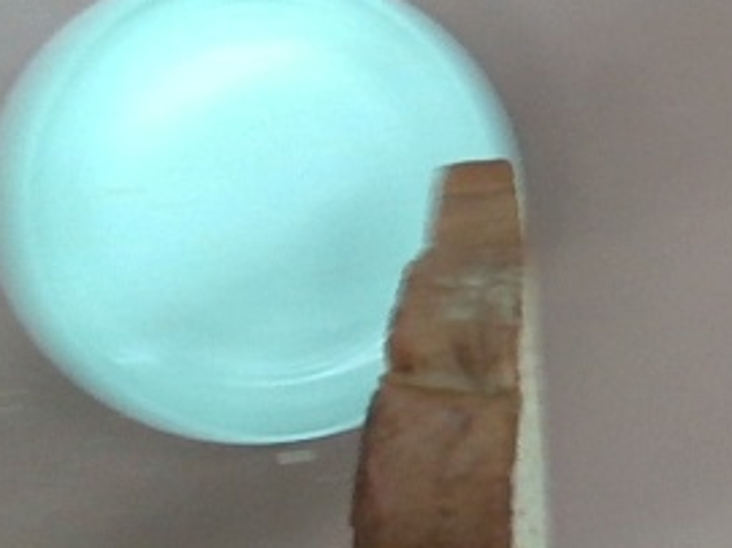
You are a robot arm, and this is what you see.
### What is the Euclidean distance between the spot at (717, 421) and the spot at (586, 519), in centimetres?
Approx. 8 centimeters

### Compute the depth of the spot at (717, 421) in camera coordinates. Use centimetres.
Approx. 51 centimeters

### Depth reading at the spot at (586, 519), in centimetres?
Approx. 52 centimeters

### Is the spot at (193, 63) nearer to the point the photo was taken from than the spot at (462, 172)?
No

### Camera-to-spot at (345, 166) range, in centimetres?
Approx. 45 centimeters

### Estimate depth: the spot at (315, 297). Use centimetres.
Approx. 47 centimeters

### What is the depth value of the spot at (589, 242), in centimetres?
Approx. 48 centimeters

